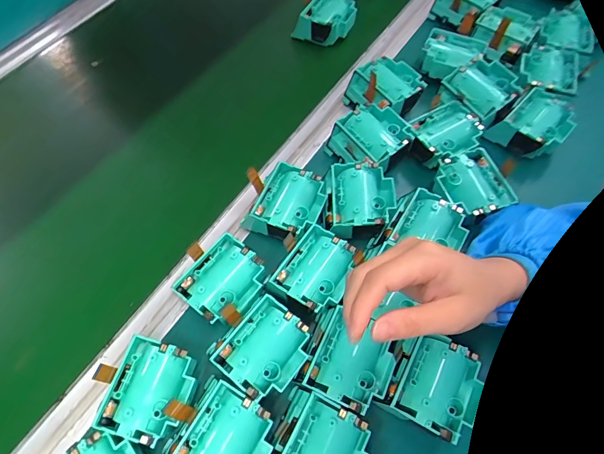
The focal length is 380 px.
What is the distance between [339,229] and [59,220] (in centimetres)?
61.8

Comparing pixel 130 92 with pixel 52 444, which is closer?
pixel 52 444

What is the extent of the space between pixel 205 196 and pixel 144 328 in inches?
17.36

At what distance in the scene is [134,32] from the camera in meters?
0.623

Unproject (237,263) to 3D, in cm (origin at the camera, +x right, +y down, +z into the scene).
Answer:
(-6.0, 3.4, 35.8)

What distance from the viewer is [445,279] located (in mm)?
229

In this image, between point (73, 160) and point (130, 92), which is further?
point (73, 160)

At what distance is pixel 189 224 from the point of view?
0.805m

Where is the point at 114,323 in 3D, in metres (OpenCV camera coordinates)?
(-0.387, 0.199, 0.787)

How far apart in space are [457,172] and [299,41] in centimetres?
31.4

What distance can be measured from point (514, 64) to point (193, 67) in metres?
0.458

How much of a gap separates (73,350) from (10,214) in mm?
281

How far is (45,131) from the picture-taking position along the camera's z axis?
0.677 meters

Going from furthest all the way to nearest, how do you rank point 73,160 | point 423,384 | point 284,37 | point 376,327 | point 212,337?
point 73,160 > point 284,37 > point 212,337 > point 423,384 > point 376,327

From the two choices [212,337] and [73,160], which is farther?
[73,160]

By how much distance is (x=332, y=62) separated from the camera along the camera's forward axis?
0.569 m

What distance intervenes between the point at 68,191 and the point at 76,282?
18.3 centimetres

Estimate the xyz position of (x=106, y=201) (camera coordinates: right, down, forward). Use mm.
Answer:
(-386, -50, 752)

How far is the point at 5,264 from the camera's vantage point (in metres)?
0.703

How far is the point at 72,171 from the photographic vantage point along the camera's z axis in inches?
28.20

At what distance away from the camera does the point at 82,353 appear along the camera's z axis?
0.751 metres

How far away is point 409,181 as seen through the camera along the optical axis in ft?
1.471

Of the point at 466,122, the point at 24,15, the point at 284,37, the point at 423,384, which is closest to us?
the point at 423,384
